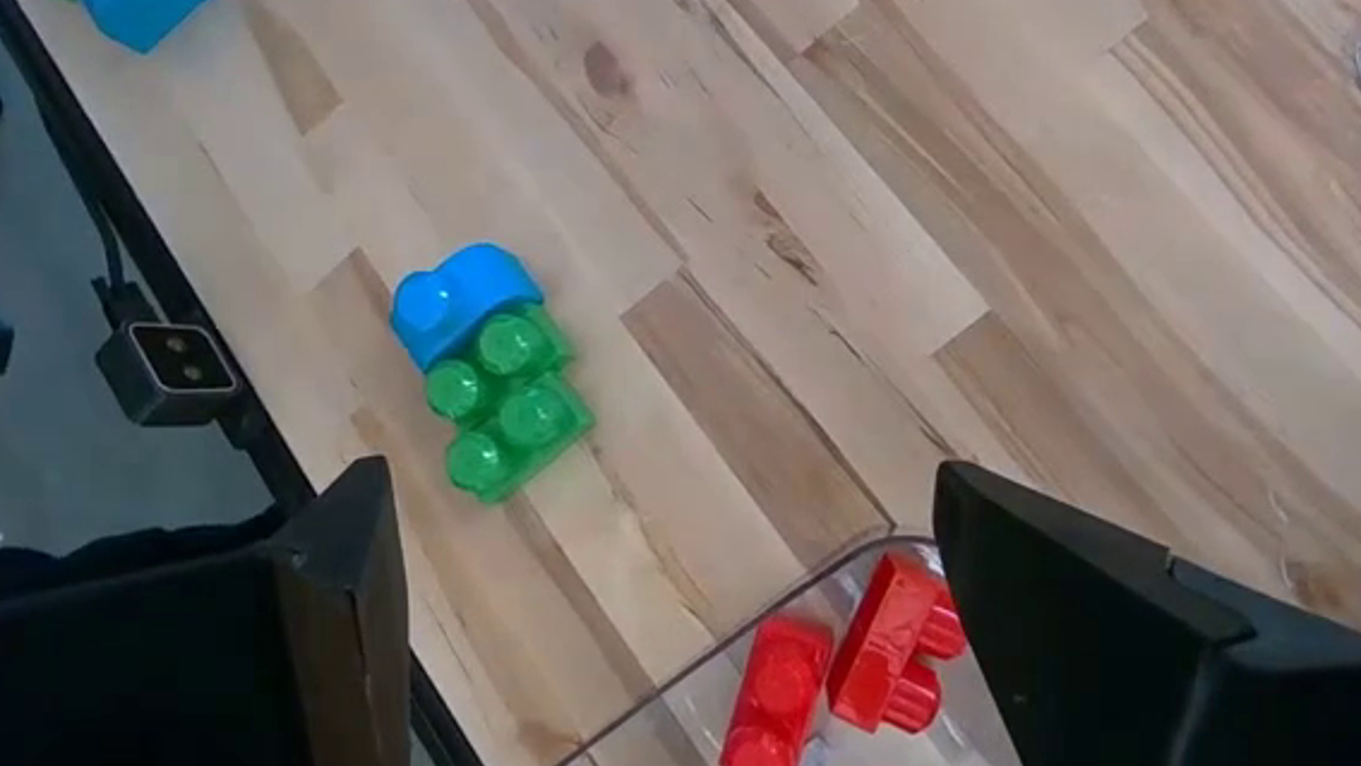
Estimate the camera's range to the green block @ (498, 392). In inches, please. Answer in JSON.
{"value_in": 13.7}
I'm curious how wide the green block @ (498, 392) is. In inches, please. Answer in JSON.
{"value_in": 2.8}
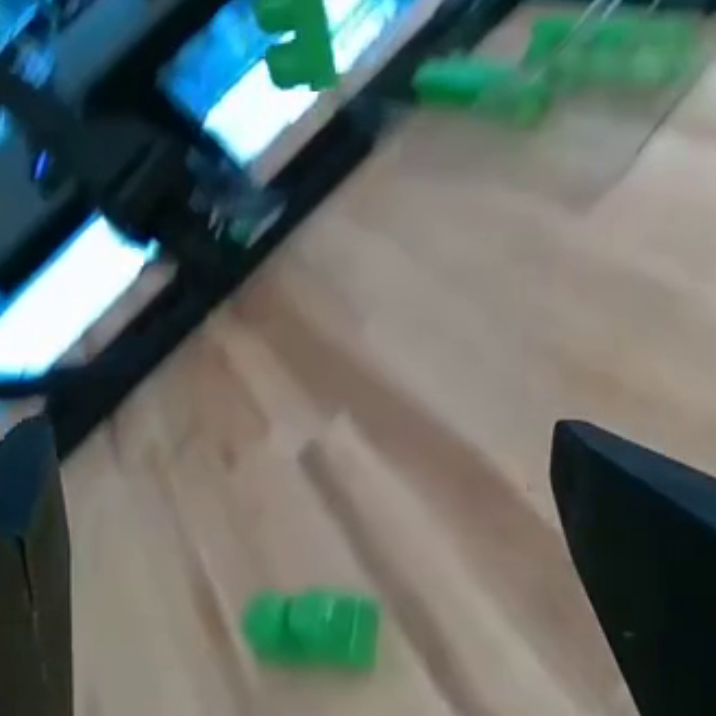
Estimate the camera's range to the green block @ (310, 630). In inches, please. Answer in JSON.
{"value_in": 13.1}
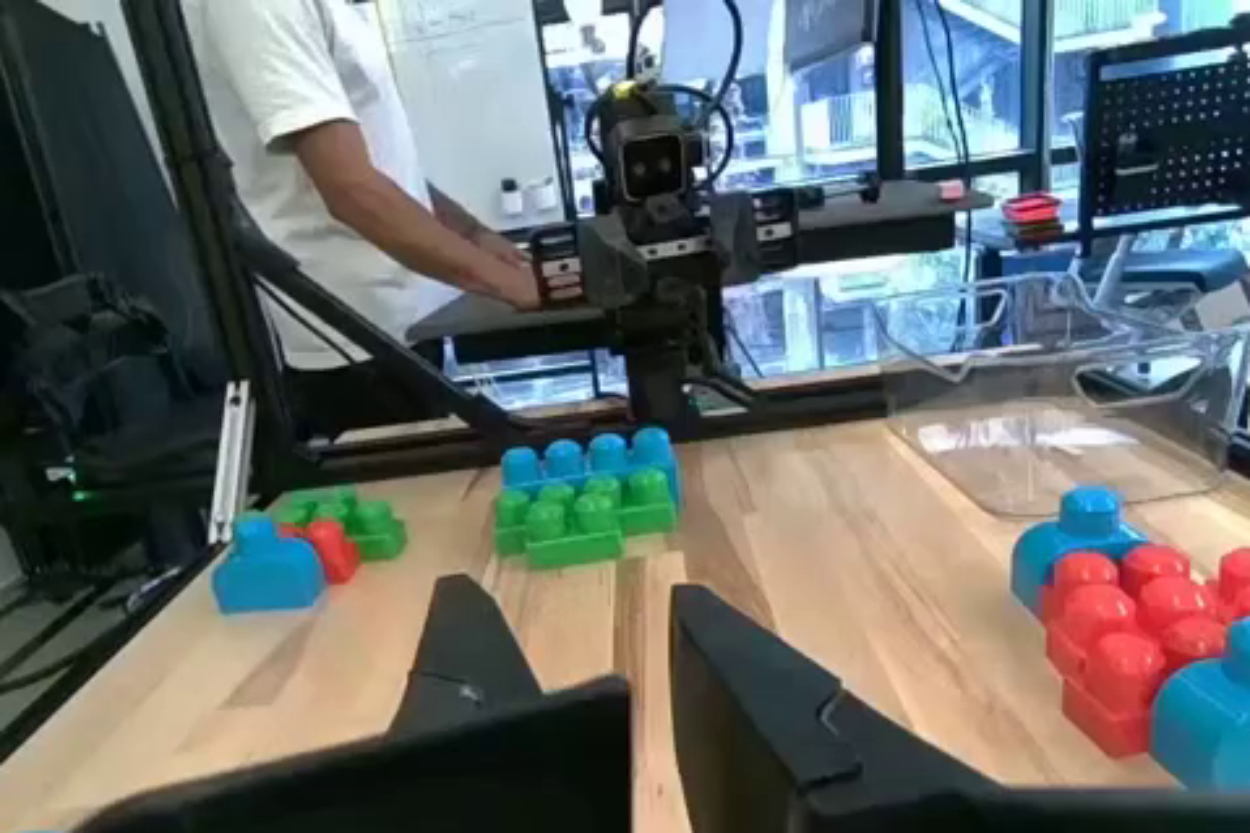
Estimate the camera's range to the blue block @ (1092, 531). In inches, please. Answer in JSON.
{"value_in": 16.3}
